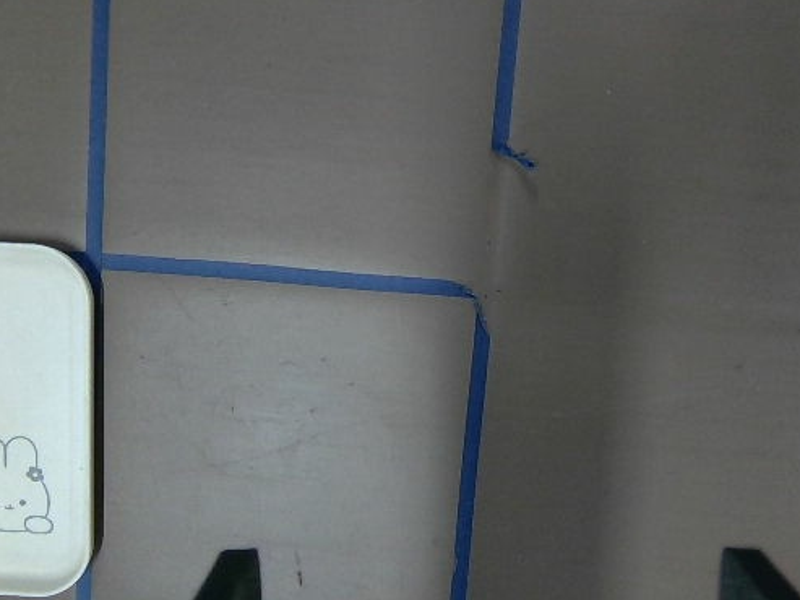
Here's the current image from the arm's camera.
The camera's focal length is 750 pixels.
Does the bunny drawing near <7, 497> lie closer than 30 in to the tips of the claw? Answer: yes
